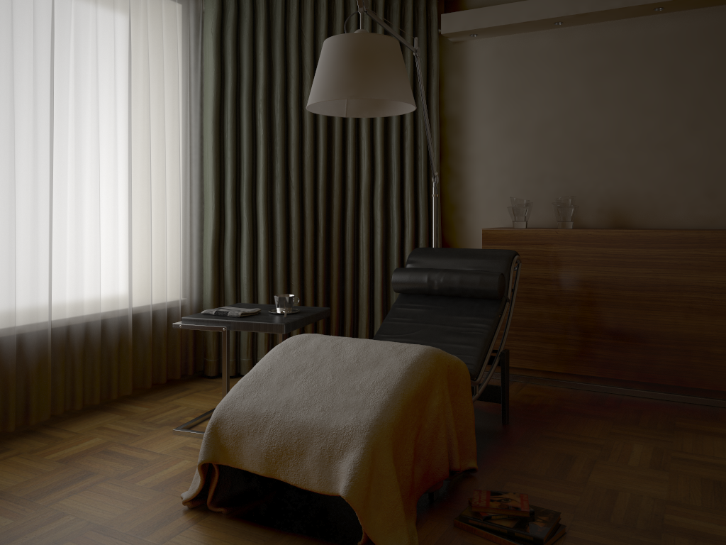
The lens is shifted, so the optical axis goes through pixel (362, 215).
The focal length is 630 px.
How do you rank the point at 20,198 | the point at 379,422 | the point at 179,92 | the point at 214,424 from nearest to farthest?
the point at 379,422 → the point at 214,424 → the point at 20,198 → the point at 179,92

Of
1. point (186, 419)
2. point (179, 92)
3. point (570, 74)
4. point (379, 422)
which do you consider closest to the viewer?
point (379, 422)

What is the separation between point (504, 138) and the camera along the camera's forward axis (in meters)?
4.15

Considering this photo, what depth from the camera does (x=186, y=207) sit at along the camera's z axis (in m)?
3.69

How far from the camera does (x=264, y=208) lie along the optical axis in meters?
3.77

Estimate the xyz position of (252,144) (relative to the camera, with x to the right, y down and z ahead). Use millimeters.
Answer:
(-676, -439, 3838)

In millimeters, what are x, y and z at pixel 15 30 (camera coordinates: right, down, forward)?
(-1534, -821, 2768)

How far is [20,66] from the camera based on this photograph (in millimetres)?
2793

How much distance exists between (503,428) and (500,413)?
228mm

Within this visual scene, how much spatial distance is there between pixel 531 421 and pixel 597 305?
0.84 m

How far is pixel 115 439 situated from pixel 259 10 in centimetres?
250

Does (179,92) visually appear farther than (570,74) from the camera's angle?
No

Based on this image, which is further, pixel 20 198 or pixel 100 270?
pixel 100 270

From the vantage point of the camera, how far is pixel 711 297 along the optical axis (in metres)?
3.20

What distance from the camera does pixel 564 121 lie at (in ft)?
13.0

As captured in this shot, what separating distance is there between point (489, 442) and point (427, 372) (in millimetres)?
821

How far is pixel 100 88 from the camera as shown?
3158 millimetres

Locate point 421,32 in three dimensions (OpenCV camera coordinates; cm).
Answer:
(39, -120, 412)

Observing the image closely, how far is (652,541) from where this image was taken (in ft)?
6.14

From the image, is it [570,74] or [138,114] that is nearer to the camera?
[138,114]

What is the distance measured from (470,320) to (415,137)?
5.16 ft

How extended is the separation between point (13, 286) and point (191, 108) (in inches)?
56.5

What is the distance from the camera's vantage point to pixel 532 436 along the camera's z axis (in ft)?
9.08
